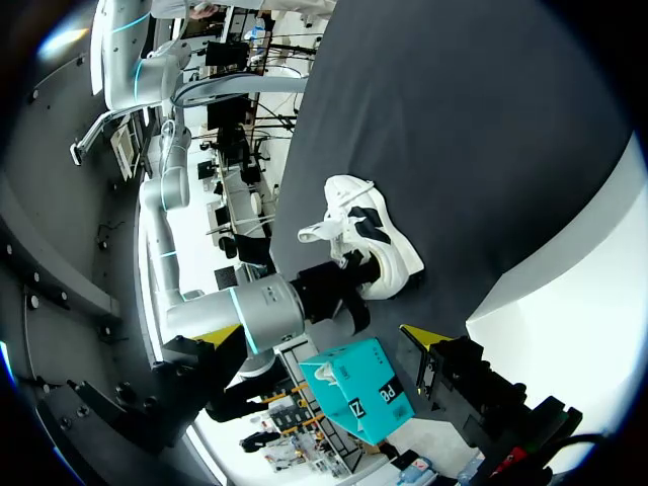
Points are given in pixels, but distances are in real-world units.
(1) Let me check the distance from the spot at column 394, row 109 to the spot at column 409, row 178.
Solution: around 132 millimetres
(2) What's the range from the camera to the spot at column 409, row 178?
Solution: around 335 millimetres
(3) Where along the depth axis is the spot at column 205, row 250, counting from the camera?
Solution: around 3428 millimetres
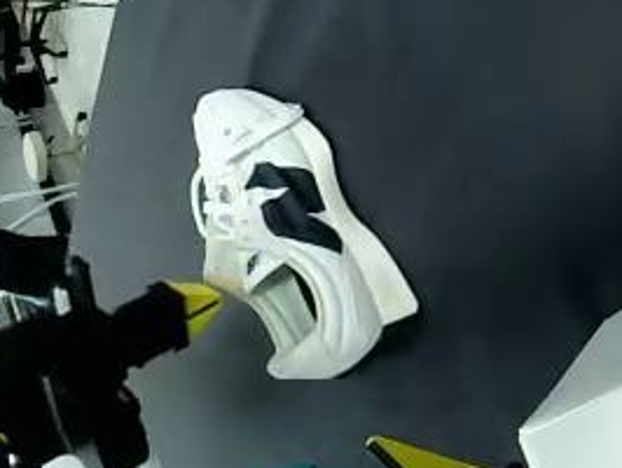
(4) Let me check the distance from the spot at column 167, row 207 to the spot at column 553, row 122.
Solution: around 532 millimetres
(5) What's the range from the camera to the spot at column 316, row 260?
Solution: around 369 millimetres
(6) Where along the depth axis is the spot at column 553, row 122, counting from the camera?
Solution: around 279 millimetres
